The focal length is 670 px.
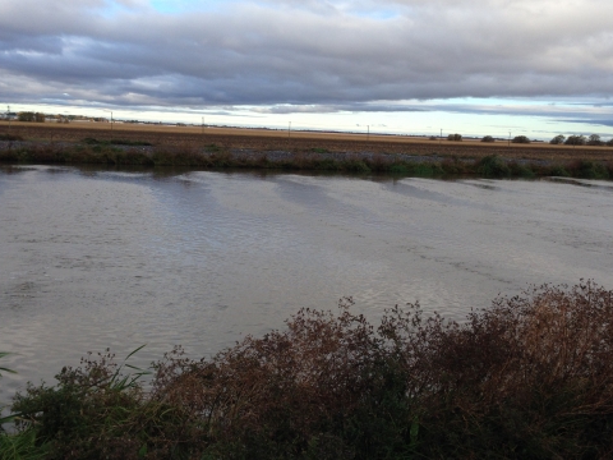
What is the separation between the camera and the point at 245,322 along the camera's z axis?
26.7ft

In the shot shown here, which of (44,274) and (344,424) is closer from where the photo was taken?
(344,424)

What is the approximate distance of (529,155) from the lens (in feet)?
198

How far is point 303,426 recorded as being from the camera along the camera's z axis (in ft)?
14.0

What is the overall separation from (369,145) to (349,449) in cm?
6816

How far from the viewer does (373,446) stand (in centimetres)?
427

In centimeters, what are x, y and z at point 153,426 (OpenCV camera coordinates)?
(-102, 131, 447)

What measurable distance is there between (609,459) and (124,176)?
78.8 ft

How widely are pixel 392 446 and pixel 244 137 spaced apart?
2746 inches

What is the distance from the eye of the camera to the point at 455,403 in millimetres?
4561

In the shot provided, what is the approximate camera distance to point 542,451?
4.30 meters

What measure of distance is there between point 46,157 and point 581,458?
3145cm

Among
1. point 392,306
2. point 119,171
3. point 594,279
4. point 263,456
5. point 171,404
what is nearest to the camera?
point 263,456

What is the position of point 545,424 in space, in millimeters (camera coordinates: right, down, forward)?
(1632, 1327, 4511)

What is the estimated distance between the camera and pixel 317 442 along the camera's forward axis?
158 inches

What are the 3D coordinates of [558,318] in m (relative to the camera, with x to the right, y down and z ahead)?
(2.02, 0.71, 5.30)

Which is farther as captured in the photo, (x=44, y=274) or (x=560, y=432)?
(x=44, y=274)

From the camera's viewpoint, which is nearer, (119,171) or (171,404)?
(171,404)

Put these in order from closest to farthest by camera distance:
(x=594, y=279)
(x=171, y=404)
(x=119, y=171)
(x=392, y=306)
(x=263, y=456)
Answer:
(x=263, y=456)
(x=171, y=404)
(x=392, y=306)
(x=594, y=279)
(x=119, y=171)

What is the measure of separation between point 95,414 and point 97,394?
27cm

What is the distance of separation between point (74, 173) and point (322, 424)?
2459 centimetres

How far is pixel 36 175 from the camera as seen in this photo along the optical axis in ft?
82.1

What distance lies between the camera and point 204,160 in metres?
33.6
